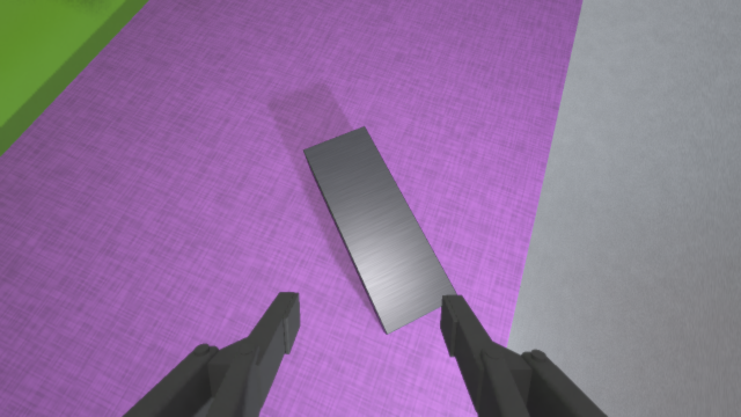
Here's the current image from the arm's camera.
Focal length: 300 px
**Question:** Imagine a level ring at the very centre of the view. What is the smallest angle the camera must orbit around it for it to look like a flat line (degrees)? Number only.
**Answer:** 70

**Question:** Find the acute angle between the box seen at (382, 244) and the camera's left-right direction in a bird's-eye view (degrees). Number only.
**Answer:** 65

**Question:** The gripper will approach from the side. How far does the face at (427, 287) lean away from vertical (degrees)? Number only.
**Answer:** 90

